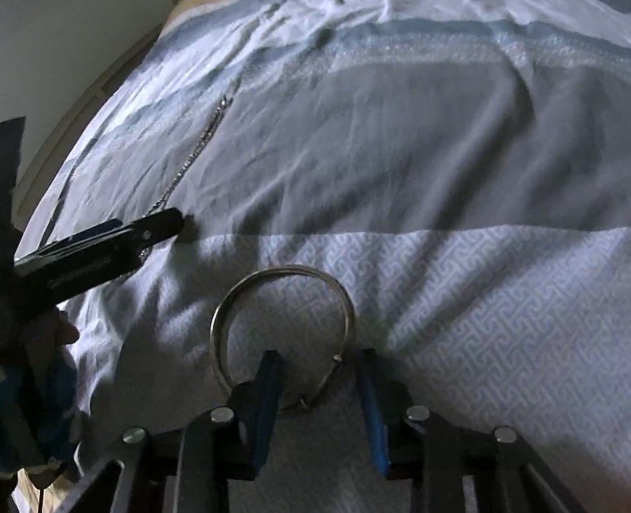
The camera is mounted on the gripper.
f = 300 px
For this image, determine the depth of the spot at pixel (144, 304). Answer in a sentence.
The spot at pixel (144, 304) is at a depth of 16.2 centimeters.
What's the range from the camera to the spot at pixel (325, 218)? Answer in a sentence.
The spot at pixel (325, 218) appears at a camera distance of 14.0 centimeters.
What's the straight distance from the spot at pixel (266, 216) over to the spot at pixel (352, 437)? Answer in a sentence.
The vector from the spot at pixel (266, 216) to the spot at pixel (352, 437) has a length of 11.2 centimeters.
